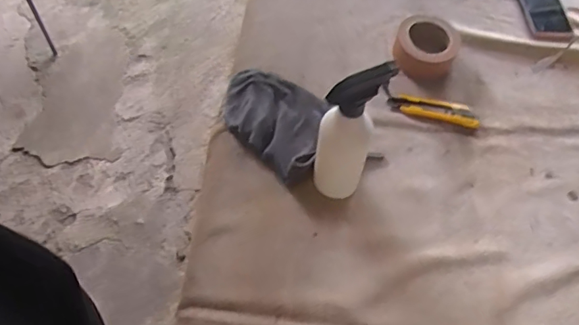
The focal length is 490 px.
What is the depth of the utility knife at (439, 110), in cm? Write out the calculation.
Edges: (387, 101), (479, 120)
True size across the view ≈ 15.4 cm
Size in the image = sqrt((479 - 387)^2 + (120 - 101)^2) = 94 px
Distance = focal length * true size / size in the image = 490 * 15.4 / 94 = 80.3 cm
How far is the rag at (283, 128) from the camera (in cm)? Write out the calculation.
Edges: (225, 97), (316, 147)
True size across the view ≈ 16.8 cm
Size in the image = sqrt((316 - 225)^2 + (147 - 97)^2) = 104 px
Distance = focal length * true size / size in the image = 490 * 16.8 / 104 = 79.2 cm
